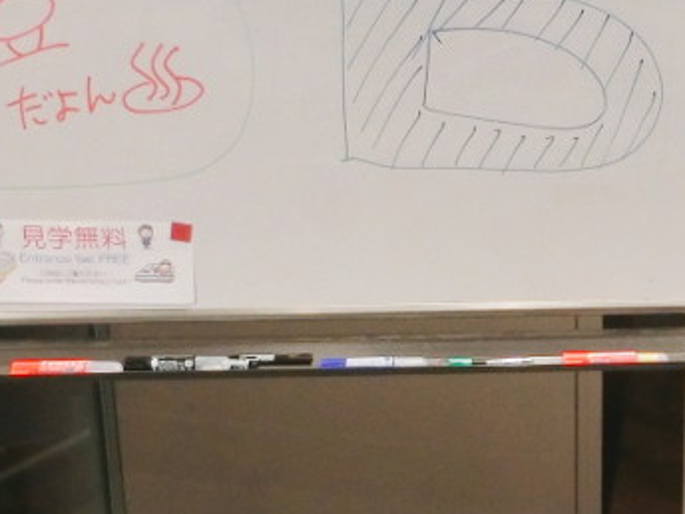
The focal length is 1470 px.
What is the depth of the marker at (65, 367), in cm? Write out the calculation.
Edge pixels: (7, 367), (123, 367)
Real size parallel to the image plane ≈ 14.8 cm
Size in pixels = 123 - 7 = 116 px
Distance = focal length * real size / size in pixels = 1470 * 14.8 / 116 = 187.6 cm
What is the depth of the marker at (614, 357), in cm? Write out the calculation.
Edge pixels: (560, 358), (667, 358)
Real size parallel to the image plane ≈ 13.9 cm
Size in pixels = 667 - 560 = 107 px
Distance = focal length * real size / size in pixels = 1470 * 13.9 / 107 = 191.0 cm
